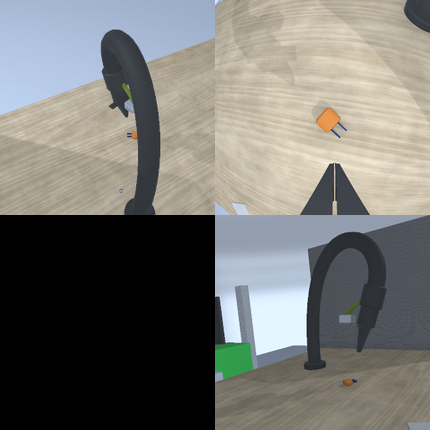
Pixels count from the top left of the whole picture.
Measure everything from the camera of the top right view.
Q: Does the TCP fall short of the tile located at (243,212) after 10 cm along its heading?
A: no
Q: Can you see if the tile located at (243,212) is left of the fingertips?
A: yes
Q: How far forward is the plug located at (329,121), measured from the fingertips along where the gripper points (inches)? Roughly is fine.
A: 3 in
